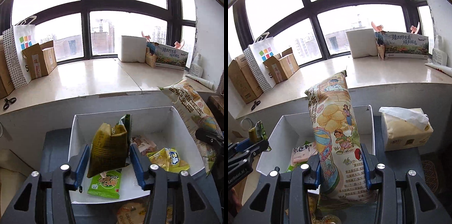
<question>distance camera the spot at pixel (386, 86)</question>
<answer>29.6 cm.</answer>
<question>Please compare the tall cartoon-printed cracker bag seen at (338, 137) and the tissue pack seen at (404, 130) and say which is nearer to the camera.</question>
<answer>The tall cartoon-printed cracker bag.</answer>
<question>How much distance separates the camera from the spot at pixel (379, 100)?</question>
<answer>33.0 cm.</answer>
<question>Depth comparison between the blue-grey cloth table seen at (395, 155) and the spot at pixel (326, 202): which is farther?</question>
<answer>The blue-grey cloth table seen at (395, 155).</answer>
